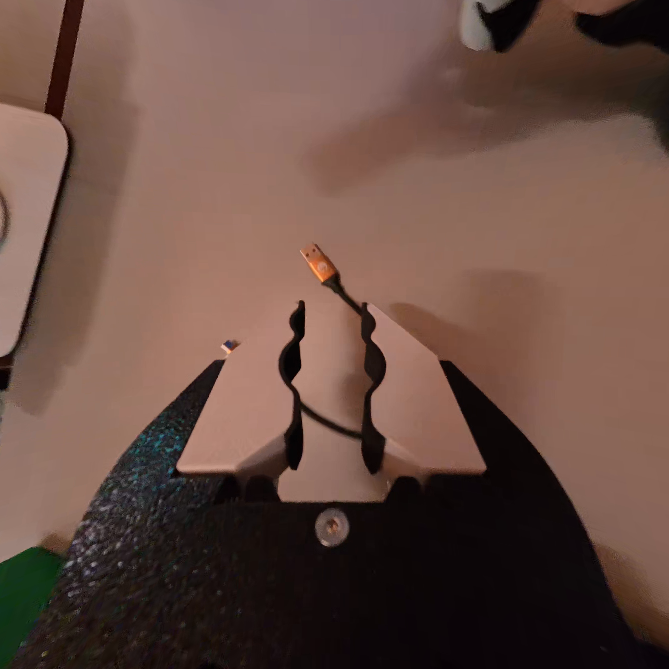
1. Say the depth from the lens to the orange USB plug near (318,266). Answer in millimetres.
Around 206 millimetres.
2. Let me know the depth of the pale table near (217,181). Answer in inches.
Roughly 8.9 inches from the viewpoint.
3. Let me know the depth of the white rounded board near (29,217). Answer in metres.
0.253 metres.
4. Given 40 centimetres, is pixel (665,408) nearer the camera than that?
Yep
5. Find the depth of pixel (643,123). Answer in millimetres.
Roughly 176 millimetres.
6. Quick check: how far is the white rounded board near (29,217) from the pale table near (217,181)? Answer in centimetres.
Just about 18.3 centimetres.
